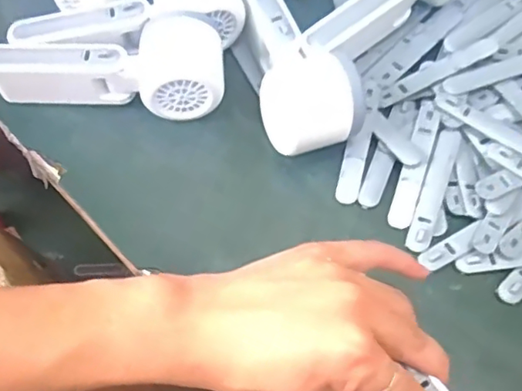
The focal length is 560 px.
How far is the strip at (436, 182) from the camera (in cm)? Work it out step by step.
Opposite edges: (453, 129), (415, 251)
Real size ≈ 8.7 cm
Size in the image = √((453 - 415)² + (251 - 129)²) = 128 px
Distance from the camera = focal length · real size / size in the image = 560 · 8.7 / 128 = 38.1 cm
